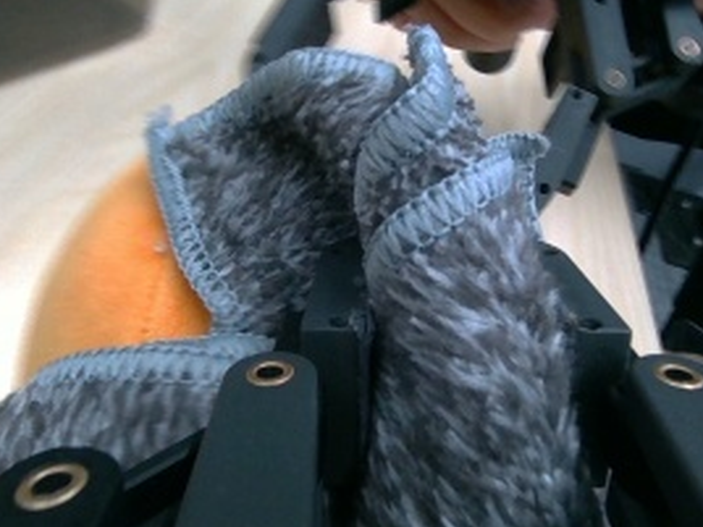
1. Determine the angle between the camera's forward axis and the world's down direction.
41°
